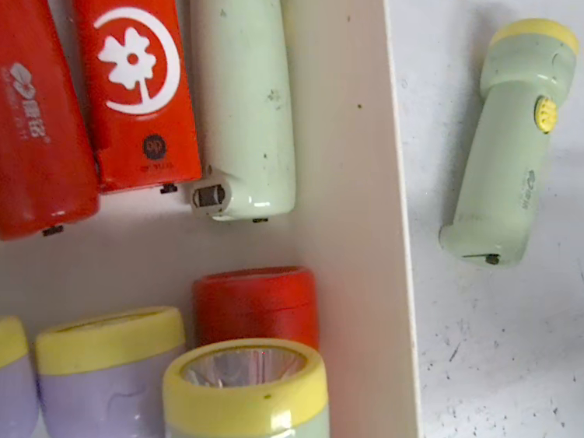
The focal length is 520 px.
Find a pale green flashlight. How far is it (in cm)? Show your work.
Pixel: (533, 50)
Endpoints: (475, 262), (542, 19)
Size in the image = √((542 - 475)² + (262 - 19)²) = 252 px
Actual size ≈ 12.3 cm
Depth = focal length · actual size / size in the image = 520 · 12.3 / 252 = 25.4 cm
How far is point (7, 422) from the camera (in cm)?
13.5
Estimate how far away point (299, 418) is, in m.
0.130
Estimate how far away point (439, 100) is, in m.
0.287
